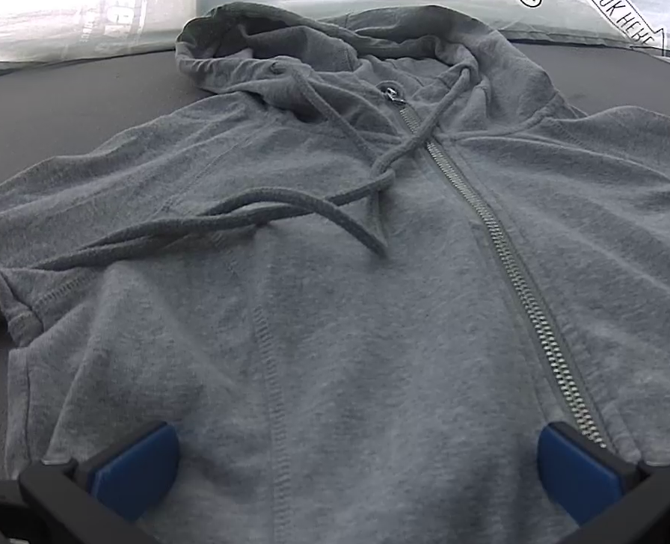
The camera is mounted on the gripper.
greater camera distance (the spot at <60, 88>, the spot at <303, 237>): the spot at <60, 88>
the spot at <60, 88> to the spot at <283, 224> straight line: 35.2 centimetres
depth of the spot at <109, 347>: 16.3 centimetres
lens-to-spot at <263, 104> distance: 33.7 centimetres
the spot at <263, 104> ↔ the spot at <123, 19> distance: 30.1 centimetres
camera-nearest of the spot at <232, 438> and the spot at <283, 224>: the spot at <232, 438>
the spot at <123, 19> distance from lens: 51.7 centimetres
